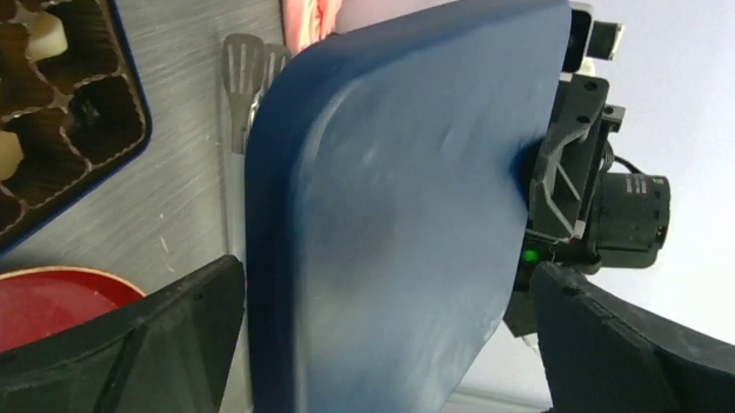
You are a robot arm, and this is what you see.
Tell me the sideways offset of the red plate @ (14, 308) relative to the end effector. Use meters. left by 0.222 meters
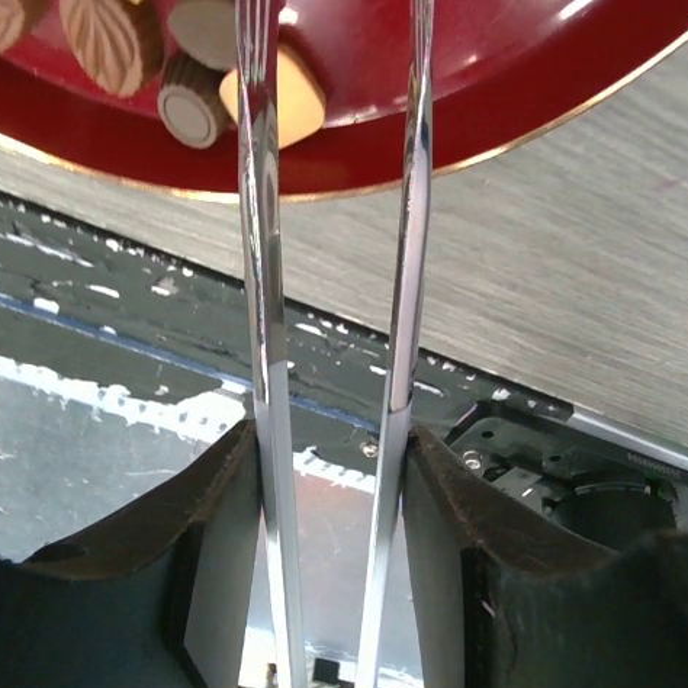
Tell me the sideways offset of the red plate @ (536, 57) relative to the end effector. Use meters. right by 0.057 meters
